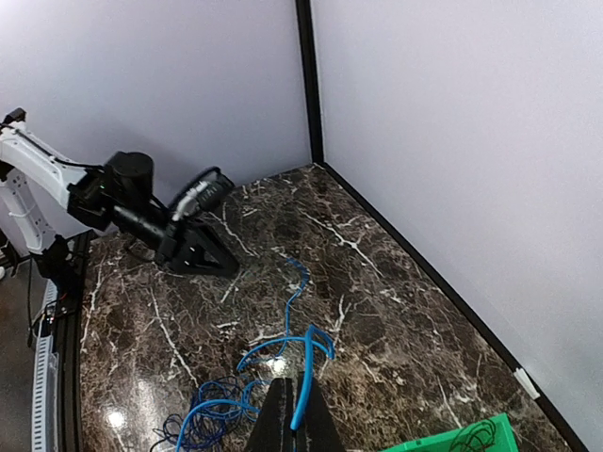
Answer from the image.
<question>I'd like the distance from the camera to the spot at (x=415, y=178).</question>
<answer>588 mm</answer>
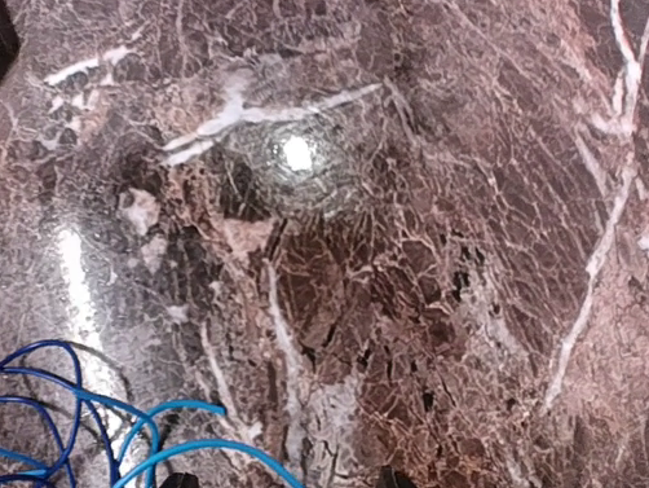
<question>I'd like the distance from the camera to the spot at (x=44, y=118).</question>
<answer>141 mm</answer>
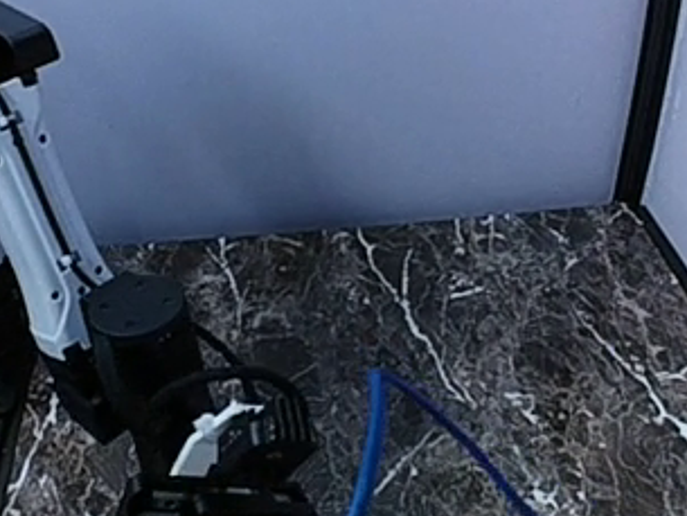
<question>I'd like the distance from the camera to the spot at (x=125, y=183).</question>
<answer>896 mm</answer>
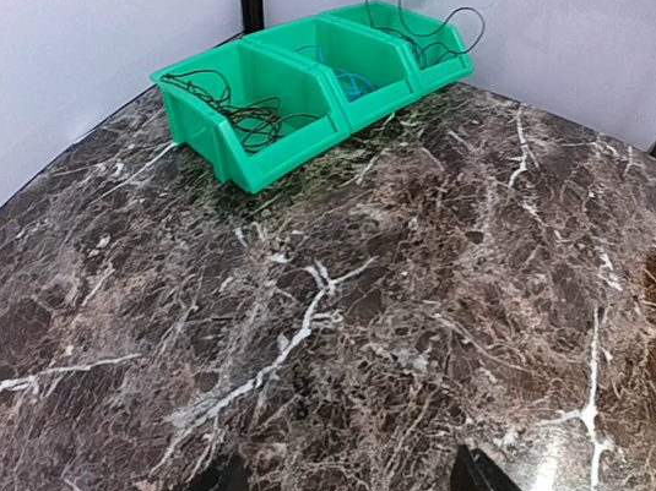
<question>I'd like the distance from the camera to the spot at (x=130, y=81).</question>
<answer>527 mm</answer>
